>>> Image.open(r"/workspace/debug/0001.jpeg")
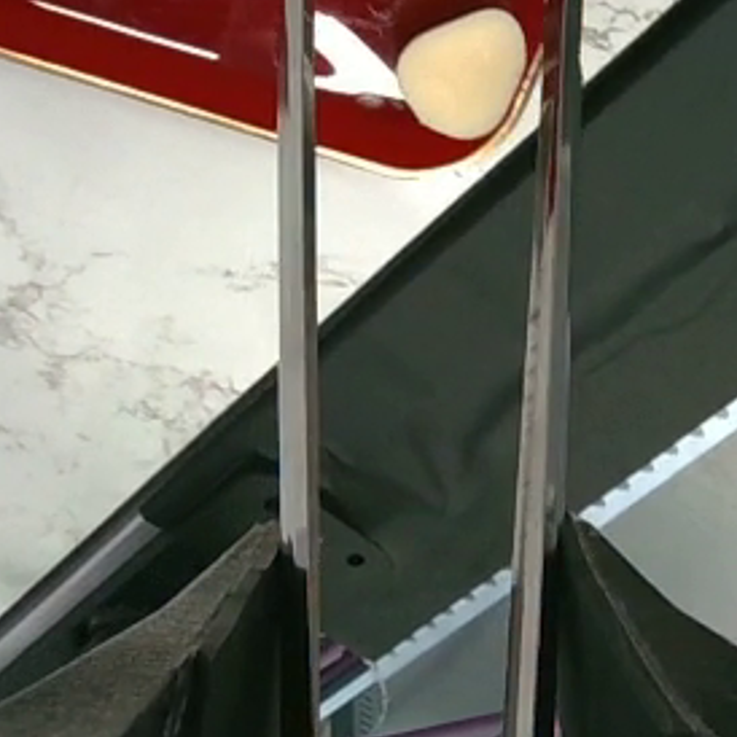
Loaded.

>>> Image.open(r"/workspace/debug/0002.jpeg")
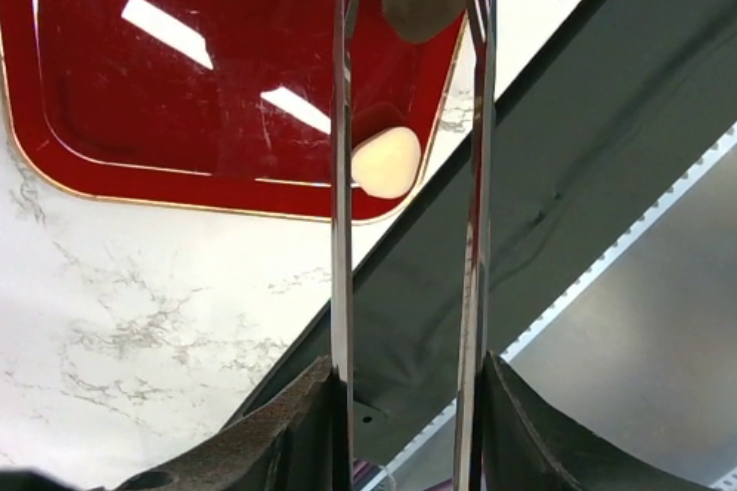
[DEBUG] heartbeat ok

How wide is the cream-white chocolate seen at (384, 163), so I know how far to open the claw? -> 31 mm.
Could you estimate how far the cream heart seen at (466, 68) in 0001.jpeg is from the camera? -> 270 mm.
